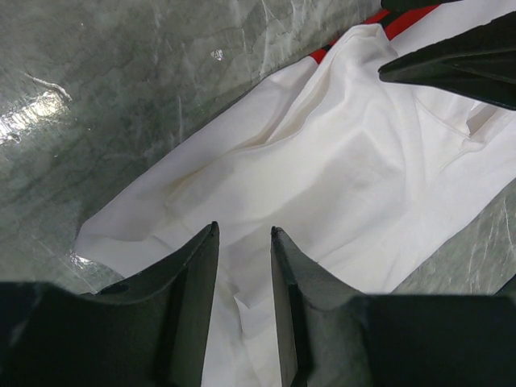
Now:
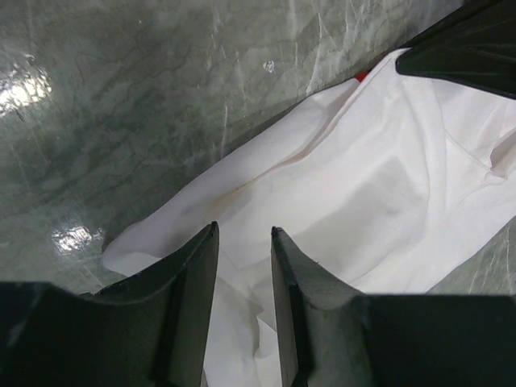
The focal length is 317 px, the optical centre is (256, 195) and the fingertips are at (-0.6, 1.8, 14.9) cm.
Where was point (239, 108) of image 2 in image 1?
[192, 98]
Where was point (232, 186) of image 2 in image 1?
[191, 170]
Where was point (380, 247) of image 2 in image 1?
[352, 220]
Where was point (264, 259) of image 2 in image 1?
[238, 240]
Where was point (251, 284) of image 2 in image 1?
[226, 265]
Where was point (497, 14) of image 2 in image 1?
out of view
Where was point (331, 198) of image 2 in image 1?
[300, 177]
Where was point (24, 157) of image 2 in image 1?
out of view
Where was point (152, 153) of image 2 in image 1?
[111, 147]
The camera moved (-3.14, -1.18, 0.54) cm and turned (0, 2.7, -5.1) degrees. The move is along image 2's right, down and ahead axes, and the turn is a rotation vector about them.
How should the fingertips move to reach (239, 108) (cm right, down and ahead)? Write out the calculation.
Match in image 1: (192, 98)
Lens distortion: small
With the camera's turn undone = (192, 98) rotated by (0, -2.7, 5.1) degrees = (185, 91)
Parallax in x = 185 - 239 = -54 px
Pixels from centre = 185 - 256 = -71 px
Depth = (focal length * move right - pixels from centre * move ahead) / parallax = (317 * (-3.14) - (-71) * 0.54) / (-54) = (-995.38 - (-38.34)) / (-54) = -957.04 / (-54) = 17.7 cm
Right of the camera = (x - centre x) * depth / focal length = (239 - 256) * 17.7 / 317 = -0.9 cm
Down from the camera = (y - centre y) * depth / focal length = (108 - 195) * 17.7 / 317 = -4.9 cm
Offset = (right, down, depth) - fingertips = (-0.9, -4.9, 17.7) - (-0.6, 1.8, 14.9) = (-0.3, -6.7, 2.8) cm
Would closing now pinch that exact spot? no
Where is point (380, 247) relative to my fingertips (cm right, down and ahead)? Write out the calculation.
Match in image 1: (352, 220)
Lens distortion: small
With the camera's turn undone = (352, 220) rotated by (0, -2.7, 5.1) degrees = (333, 227)
Parallax in x = 333 - 380 = -47 px
Pixels from centre = 333 - 256 = 77 px
Depth = (focal length * move right - pixels from centre * move ahead) / parallax = (317 * (-3.14) - 77 * 0.54) / (-47) = (-995.38 - 41.58) / (-47) = -1036.96 / (-47) = 22.1 cm
Right of the camera = (x - centre x) * depth / focal length = (380 - 256) * 22.1 / 317 = 8.6 cm
Down from the camera = (y - centre y) * depth / focal length = (247 - 195) * 22.1 / 317 = 3.6 cm
Offset = (right, down, depth) - fingertips = (8.6, 3.6, 22.1) - (-0.6, 1.8, 14.9) = (9.2, 1.8, 7.2) cm
Would closing now pinch that exact spot? no
